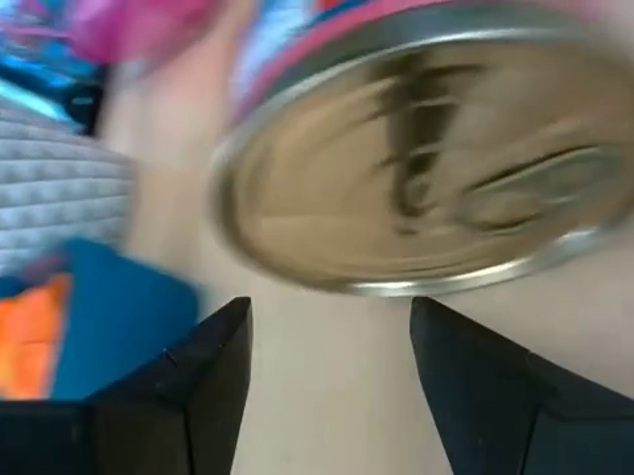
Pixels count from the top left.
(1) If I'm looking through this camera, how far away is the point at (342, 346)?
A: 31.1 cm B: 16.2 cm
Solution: B
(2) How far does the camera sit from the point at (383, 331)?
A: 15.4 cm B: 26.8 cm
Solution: A
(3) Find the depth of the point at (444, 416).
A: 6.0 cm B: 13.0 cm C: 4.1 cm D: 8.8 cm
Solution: D
